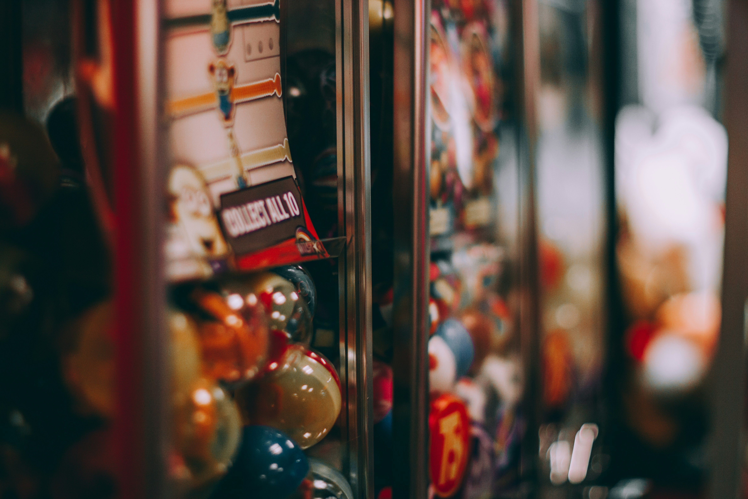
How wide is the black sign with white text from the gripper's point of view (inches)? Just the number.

1.7

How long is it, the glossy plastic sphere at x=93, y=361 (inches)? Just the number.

1.7

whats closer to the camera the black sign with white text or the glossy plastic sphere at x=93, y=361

glossy plastic sphere

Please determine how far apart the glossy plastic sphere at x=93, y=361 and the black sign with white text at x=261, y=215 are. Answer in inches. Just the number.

4.6

